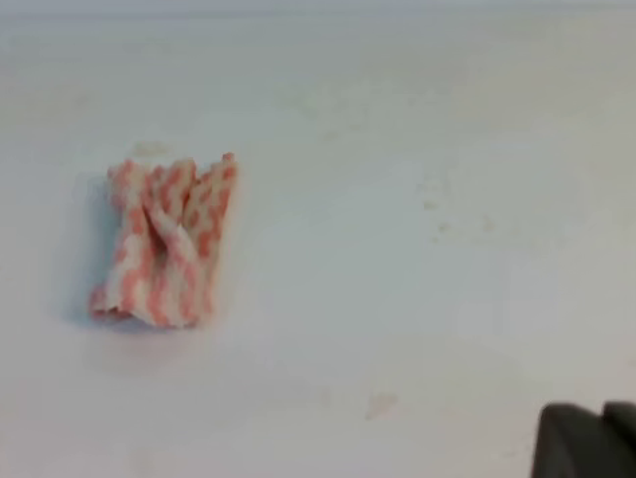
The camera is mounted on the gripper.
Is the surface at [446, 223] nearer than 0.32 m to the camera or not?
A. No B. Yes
A
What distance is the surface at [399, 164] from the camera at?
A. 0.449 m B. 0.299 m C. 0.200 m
A
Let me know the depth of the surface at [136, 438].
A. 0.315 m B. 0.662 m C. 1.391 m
A
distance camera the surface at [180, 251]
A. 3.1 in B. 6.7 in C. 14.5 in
C
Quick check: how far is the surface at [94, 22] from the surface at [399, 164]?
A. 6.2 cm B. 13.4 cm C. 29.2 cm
C
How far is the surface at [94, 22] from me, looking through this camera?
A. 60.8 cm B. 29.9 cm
A
